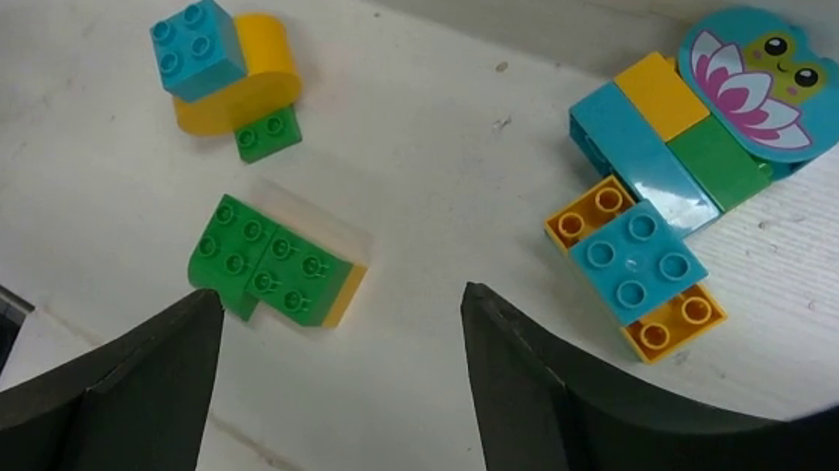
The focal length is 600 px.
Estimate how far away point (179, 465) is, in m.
0.12
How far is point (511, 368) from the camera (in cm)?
10.2
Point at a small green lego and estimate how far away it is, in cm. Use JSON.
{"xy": [232, 244], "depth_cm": 25.9}
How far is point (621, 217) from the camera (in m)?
0.20
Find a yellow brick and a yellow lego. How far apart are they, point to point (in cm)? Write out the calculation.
Yellow brick: at (694, 312), depth ≈ 20.7 cm
Yellow lego: at (653, 88), depth ≈ 22.0 cm
Difference in the image plane ≈ 8.1 cm
Depth difference = 22.0 - 20.7 = 1.3 cm
Distance = √(difference in the image plane² + depth difference²) = √(8.1² + 1.3²) = 8.2 cm
